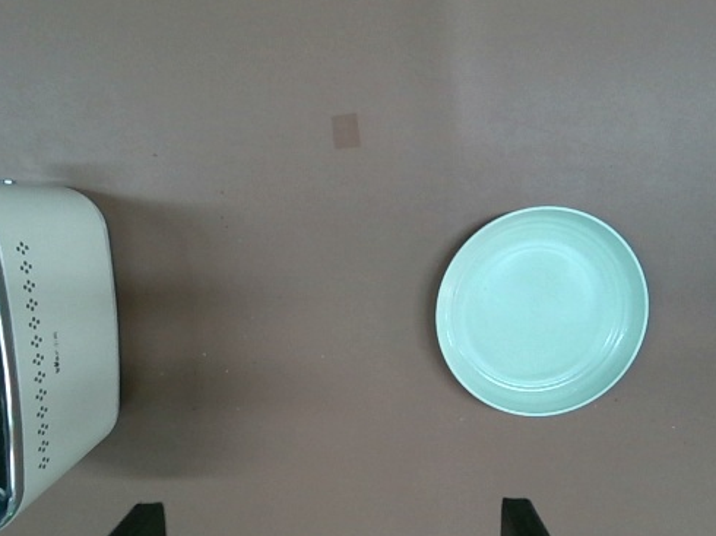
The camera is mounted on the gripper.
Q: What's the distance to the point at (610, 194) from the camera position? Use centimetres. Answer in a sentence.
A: Measured from the camera, the point at (610, 194) is 52.8 cm away.
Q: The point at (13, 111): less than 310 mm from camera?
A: No
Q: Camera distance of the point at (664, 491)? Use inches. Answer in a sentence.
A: The depth of the point at (664, 491) is 22.0 in.
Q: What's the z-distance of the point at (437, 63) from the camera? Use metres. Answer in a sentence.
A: The camera sees the point at (437, 63) at a depth of 0.517 m.
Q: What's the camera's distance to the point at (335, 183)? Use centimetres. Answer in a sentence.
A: The distance between the lens and the point at (335, 183) is 53.1 cm.
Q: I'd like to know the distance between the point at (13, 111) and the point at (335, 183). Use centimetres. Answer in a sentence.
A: The estimated distance from the point at (335, 183) to the point at (13, 111) is 29.9 cm.
